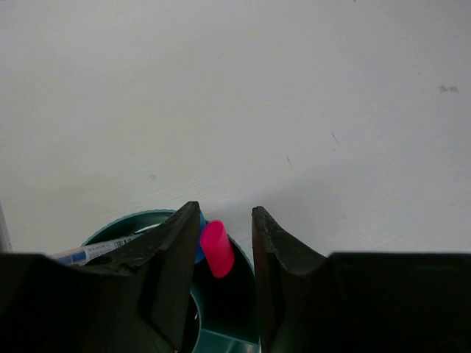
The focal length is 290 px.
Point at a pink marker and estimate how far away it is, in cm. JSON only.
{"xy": [215, 243], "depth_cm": 19.2}
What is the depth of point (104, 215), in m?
0.302
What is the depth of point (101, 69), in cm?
34.1
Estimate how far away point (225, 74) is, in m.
0.352
